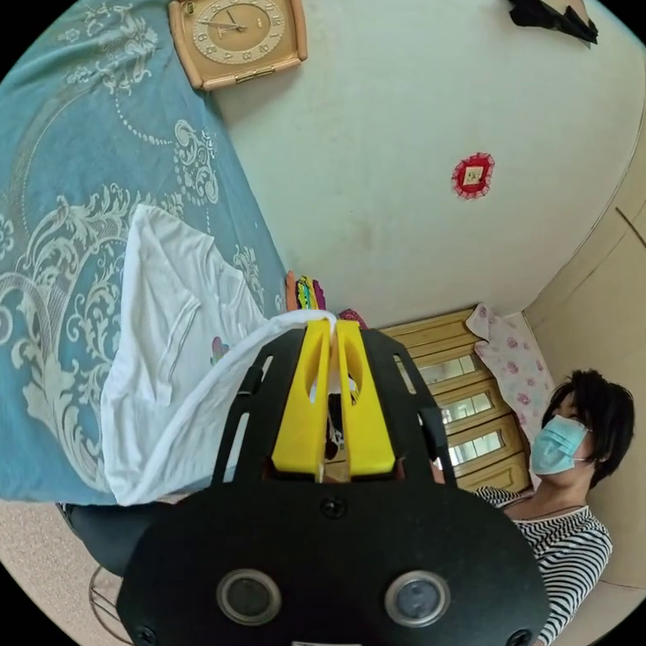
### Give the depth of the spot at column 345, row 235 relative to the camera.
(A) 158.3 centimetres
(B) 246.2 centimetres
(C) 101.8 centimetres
A

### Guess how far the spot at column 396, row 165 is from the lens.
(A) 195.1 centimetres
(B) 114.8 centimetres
B

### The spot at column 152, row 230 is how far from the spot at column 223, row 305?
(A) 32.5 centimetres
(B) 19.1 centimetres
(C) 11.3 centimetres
A

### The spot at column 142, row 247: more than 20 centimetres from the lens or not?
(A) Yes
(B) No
A

